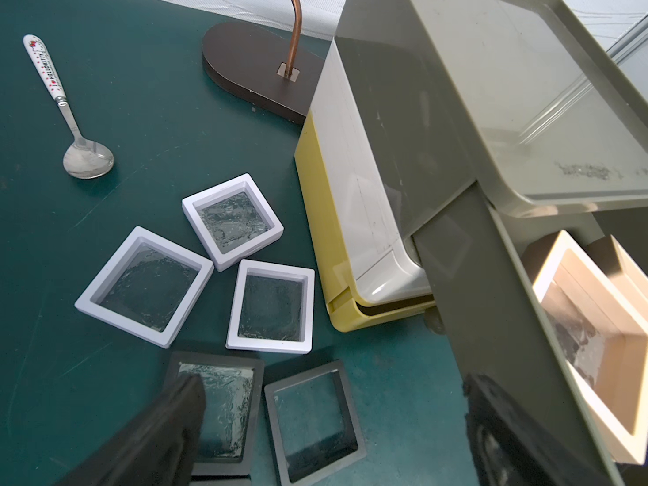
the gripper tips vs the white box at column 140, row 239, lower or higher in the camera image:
lower
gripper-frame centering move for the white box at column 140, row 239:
left: 160mm, then down: 31mm
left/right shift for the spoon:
left: 213mm
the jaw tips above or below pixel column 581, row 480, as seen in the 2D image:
above
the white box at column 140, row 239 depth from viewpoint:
244mm
